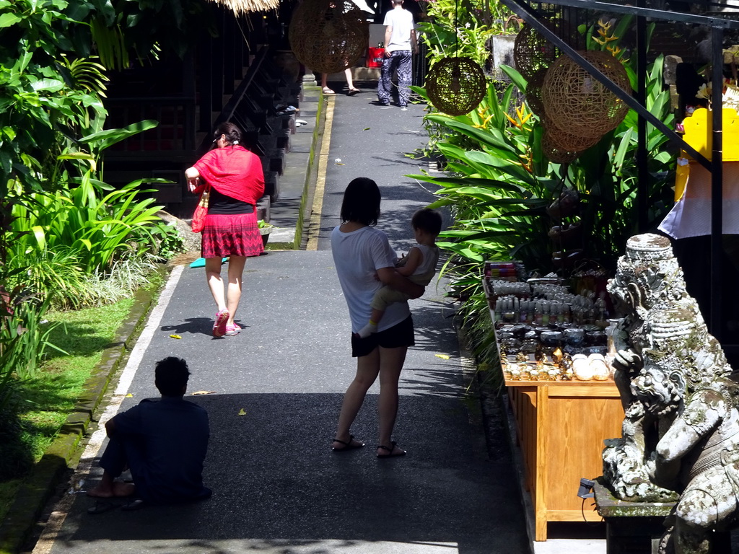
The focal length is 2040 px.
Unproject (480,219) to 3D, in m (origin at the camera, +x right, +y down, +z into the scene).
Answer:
(0.90, -0.46, 16.50)

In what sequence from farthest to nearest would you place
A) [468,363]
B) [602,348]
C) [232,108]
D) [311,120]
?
1. [311,120]
2. [232,108]
3. [468,363]
4. [602,348]

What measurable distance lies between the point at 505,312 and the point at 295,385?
3698mm

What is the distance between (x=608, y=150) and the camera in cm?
1447

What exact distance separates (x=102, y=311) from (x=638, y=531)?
38.7ft

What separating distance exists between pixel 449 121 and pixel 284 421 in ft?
14.6

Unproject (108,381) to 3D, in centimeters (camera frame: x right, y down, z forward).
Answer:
(-193, 78, 1505)

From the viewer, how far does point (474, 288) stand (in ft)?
55.1

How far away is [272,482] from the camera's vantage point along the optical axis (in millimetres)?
11562

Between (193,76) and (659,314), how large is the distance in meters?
17.9

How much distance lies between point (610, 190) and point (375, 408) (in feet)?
7.34

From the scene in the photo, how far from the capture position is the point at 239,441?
1277 cm

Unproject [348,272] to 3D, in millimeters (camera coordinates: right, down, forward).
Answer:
(-119, -27, 11836)

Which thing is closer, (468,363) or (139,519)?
(139,519)

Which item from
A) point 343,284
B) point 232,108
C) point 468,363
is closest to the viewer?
point 343,284

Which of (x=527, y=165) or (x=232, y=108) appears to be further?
(x=232, y=108)

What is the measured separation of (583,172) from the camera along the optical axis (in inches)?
594

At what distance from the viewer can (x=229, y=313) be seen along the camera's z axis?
16.8 metres

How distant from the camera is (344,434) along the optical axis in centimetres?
1230

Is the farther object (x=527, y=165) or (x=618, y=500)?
(x=527, y=165)

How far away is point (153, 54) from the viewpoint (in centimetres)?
2370

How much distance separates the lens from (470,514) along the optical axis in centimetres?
1074

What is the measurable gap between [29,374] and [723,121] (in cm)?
694
